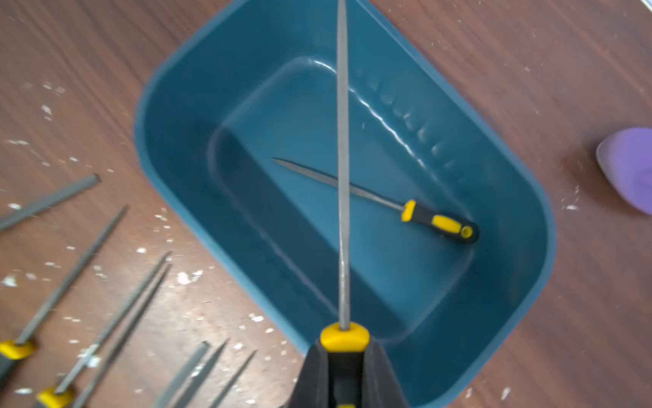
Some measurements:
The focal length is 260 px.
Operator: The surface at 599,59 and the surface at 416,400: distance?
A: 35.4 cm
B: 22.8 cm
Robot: A
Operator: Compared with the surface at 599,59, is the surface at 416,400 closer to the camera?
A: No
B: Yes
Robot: B
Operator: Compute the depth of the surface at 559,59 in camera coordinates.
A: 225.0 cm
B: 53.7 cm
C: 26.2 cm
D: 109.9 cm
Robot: C
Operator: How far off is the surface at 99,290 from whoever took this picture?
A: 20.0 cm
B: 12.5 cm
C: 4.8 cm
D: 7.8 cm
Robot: A
